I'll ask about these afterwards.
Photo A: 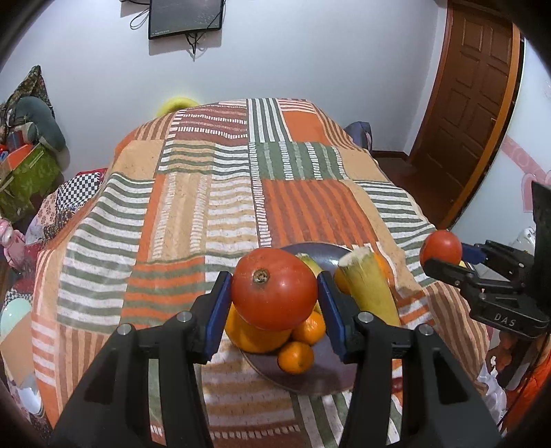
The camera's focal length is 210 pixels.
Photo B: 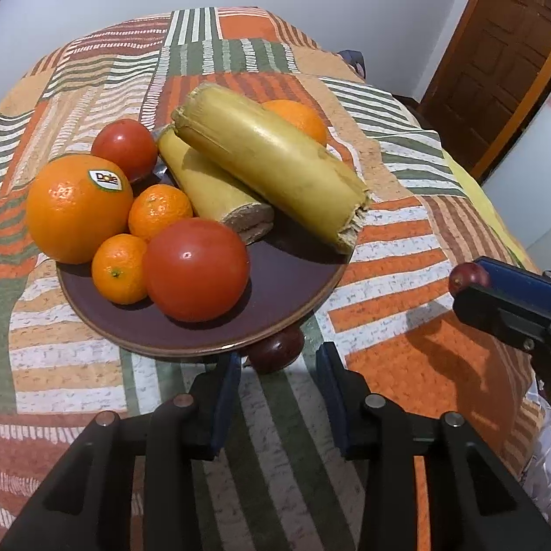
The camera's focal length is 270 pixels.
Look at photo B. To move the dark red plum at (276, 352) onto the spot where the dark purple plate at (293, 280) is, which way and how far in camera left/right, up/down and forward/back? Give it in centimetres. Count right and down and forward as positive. (0.8, -3.2, 2.1)
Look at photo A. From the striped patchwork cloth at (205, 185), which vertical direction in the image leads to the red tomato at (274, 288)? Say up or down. down
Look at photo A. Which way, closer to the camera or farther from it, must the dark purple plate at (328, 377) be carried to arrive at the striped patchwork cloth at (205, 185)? farther
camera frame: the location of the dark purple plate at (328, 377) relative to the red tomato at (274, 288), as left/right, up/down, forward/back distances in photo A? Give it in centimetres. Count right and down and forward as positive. (5.3, 12.6, 7.0)
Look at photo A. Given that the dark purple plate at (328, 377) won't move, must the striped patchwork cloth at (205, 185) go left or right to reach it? right
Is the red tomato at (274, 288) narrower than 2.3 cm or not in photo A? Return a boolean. false
